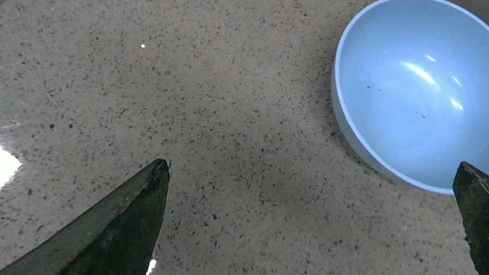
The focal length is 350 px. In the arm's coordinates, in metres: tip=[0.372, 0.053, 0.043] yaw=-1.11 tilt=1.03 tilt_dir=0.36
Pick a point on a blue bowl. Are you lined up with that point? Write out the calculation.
Blue bowl: pixel (431, 96)
Where the gripper would land if it went straight down: (253, 238)
Error right in the picture: about 0.133 m
Error up in the picture: about 0.107 m
Picture right, in the arm's axes = (cos(yaw), sin(yaw)) = (cos(-1.11), sin(-1.11)) = (0.445, -0.896)
Picture up, in the arm's axes = (-sin(yaw), cos(yaw)) = (0.896, 0.445)
Move = error right * picture right + error up * picture up = 0.133 * (0.445, -0.896) + 0.107 * (0.896, 0.445) = (0.155, -0.072) m
New position = tip + move = (0.372, 0.053) + (0.155, -0.072) = (0.527, -0.019) m
Distance to move = sqrt(0.155^2 + (-0.072)^2) = 0.171 m
Lined up (within 0.02 m)? 0.171 >= 0.02, so no
